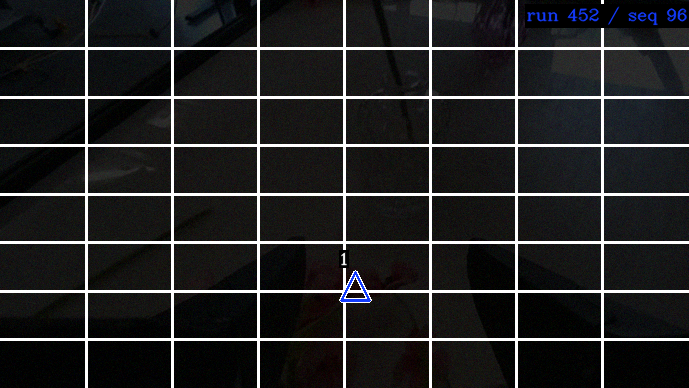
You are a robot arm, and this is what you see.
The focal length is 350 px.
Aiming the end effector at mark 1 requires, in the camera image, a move down.
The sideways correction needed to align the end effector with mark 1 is 6 millimetres left.
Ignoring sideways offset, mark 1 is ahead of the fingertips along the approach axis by 86 millimetres.
